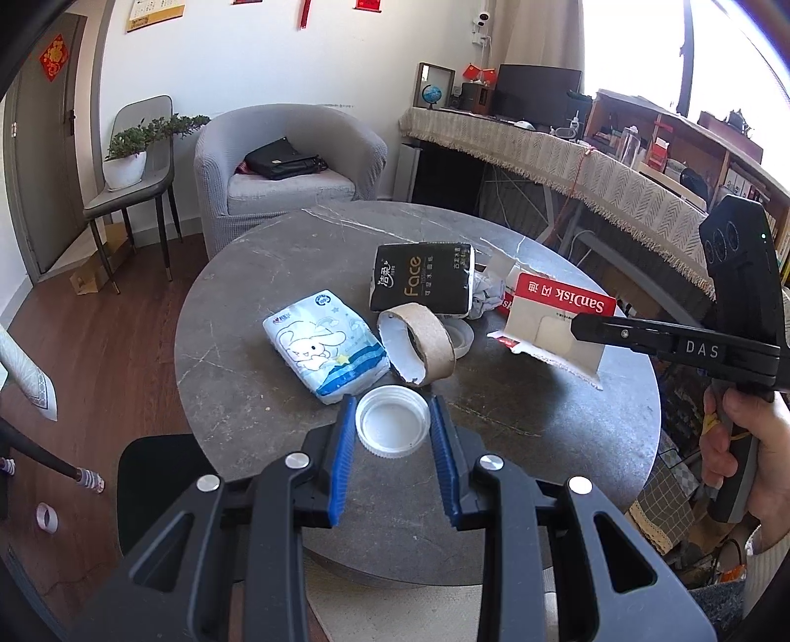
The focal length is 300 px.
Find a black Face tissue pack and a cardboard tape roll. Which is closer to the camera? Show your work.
Black Face tissue pack: pixel (422, 284), depth ≈ 21.4 cm
Cardboard tape roll: pixel (420, 346), depth ≈ 16.8 cm
Depths: 16.8 < 21.4
Closer to the camera: cardboard tape roll
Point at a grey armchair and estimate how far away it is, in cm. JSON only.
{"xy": [291, 190], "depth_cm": 94.8}
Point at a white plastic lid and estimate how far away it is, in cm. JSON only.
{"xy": [393, 420], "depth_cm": 12.0}
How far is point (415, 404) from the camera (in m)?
0.123
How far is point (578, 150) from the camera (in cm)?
68.2
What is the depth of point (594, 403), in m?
0.194
